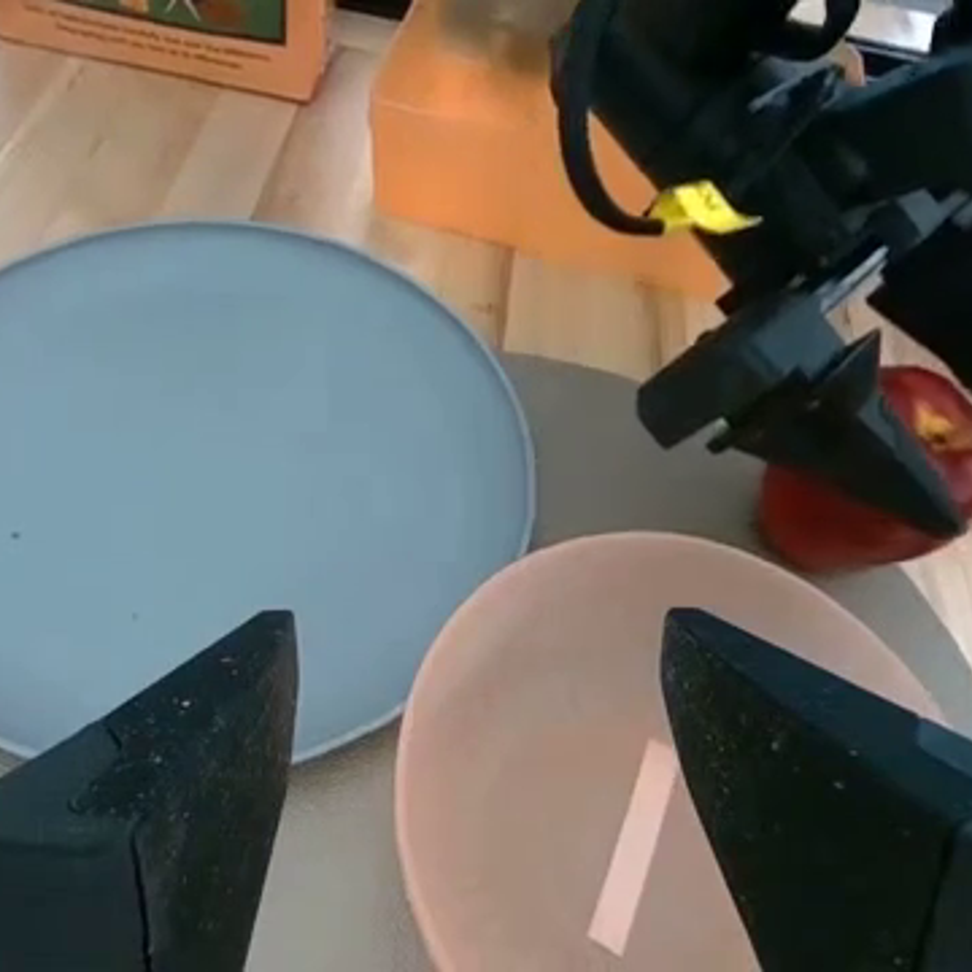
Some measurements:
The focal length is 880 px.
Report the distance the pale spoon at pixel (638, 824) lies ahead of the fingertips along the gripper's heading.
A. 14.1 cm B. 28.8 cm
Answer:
A.
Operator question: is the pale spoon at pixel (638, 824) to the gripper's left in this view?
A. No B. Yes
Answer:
A.
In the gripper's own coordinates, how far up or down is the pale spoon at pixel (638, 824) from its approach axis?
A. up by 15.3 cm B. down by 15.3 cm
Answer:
B.
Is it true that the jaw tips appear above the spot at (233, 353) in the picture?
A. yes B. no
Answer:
B.
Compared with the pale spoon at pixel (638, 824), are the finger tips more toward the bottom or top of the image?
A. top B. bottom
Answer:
A.
